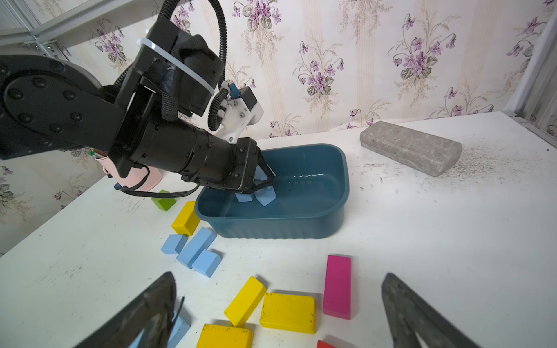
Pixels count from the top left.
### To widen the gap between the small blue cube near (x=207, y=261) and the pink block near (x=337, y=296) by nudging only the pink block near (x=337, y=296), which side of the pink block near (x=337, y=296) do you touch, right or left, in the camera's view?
left

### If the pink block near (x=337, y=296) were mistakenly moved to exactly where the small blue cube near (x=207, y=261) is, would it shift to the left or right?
left

